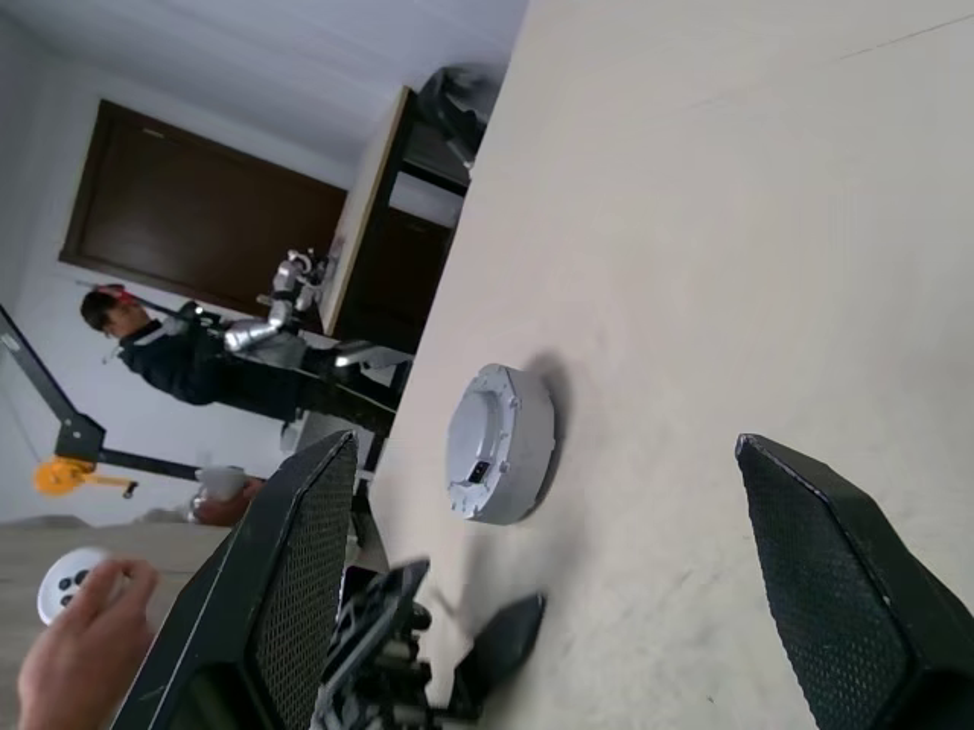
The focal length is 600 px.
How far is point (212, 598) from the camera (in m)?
0.063
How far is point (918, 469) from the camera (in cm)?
14.8
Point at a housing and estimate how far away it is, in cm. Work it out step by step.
Position in the image: (501, 441)
Opposite edges: (484, 522), (515, 368)
Size in the image = √((515 − 484)² + (522 − 368)²) = 157 px
True size ≈ 8.7 cm
Distance from the camera = focal length × true size / size in the image = 600 × 8.7 / 157 = 33.2 cm
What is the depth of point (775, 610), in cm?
8.9
